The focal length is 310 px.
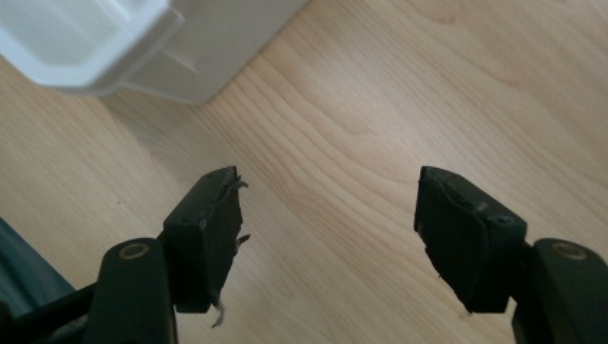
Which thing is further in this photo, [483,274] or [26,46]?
[26,46]

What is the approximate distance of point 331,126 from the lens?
0.748 feet

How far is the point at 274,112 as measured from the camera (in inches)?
9.02

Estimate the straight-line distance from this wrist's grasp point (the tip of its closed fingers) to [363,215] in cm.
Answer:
12.7

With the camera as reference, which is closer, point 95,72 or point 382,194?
point 95,72

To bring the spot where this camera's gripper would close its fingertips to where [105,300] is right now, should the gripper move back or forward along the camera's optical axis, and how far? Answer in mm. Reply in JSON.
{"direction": "back", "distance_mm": 59}

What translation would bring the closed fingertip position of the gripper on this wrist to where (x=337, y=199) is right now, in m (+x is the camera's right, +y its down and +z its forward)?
(0.017, 0.014, 0.119)

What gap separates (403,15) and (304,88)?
87mm

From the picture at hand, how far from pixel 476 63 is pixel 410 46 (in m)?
0.048

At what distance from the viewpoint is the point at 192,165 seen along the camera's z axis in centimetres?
23.5

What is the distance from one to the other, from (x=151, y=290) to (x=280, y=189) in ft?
0.584

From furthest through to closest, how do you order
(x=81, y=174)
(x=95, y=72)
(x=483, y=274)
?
(x=81, y=174)
(x=95, y=72)
(x=483, y=274)

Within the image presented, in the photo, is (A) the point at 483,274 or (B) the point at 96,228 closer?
(A) the point at 483,274

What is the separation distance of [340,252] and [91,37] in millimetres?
224

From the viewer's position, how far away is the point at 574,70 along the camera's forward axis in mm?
217

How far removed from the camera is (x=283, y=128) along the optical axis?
0.753 feet

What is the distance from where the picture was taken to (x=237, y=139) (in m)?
0.232

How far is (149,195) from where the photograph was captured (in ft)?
0.780

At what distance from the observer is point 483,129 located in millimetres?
223

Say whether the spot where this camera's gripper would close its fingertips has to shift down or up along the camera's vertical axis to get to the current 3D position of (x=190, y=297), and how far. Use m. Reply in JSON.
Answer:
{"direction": "down", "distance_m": 0.023}

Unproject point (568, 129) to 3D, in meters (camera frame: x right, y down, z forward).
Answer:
(0.189, -0.030, 0.221)

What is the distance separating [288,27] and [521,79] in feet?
0.556

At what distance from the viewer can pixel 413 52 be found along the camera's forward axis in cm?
22.1

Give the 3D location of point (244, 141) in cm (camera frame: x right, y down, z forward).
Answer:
(-4.4, -2.3, 23.2)

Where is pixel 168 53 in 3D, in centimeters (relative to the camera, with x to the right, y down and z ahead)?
(-5.8, -5.1, 13.4)

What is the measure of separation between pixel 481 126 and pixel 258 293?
206mm

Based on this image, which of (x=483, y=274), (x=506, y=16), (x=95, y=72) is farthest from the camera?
(x=506, y=16)
